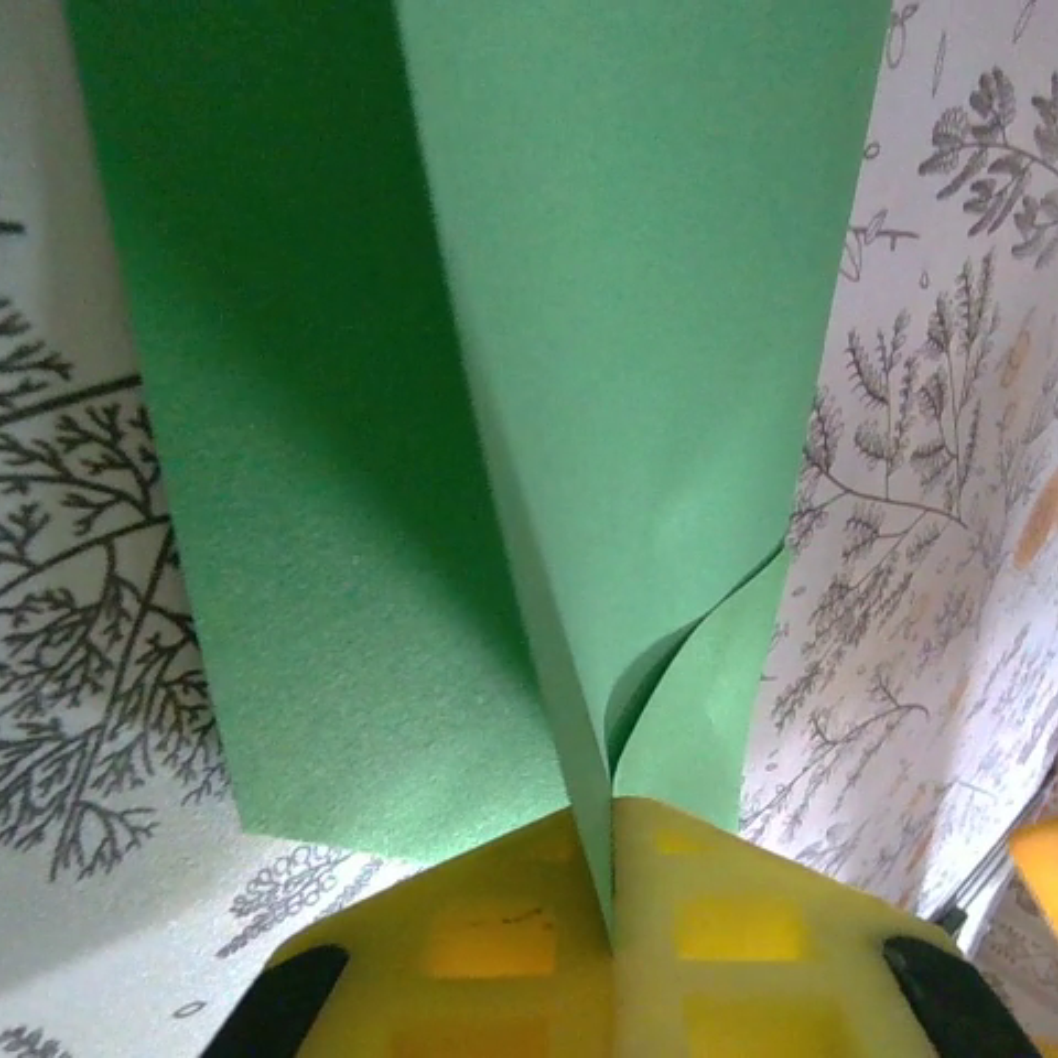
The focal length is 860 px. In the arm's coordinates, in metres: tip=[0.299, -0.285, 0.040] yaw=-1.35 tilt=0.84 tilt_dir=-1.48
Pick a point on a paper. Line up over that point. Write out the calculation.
Paper: at (613, 331)
Where the gripper would land: (488, 752)
Offset right in the picture ≈ 0.023 m
Offset up in the picture ≈ 0.047 m
Picture right, in the arm's axes = (cos(yaw), sin(yaw)) = (cos(-1.35), sin(-1.35)) = (0.219, -0.976)
Picture up, in the arm's axes = (-sin(yaw), cos(yaw)) = (0.976, 0.219)
Move = offset right * picture right + offset up * picture up = 0.023 * (0.219, -0.976) + 0.047 * (0.976, 0.219) = (0.051, -0.012) m
New position = tip + move = (0.299, -0.285) + (0.051, -0.012) = (0.350, -0.297) m
Distance to move = sqrt(0.051^2 + (-0.012)^2) = 0.052 m
Lined up before the move (within 0.02 m)? 0.052 >= 0.02, so no
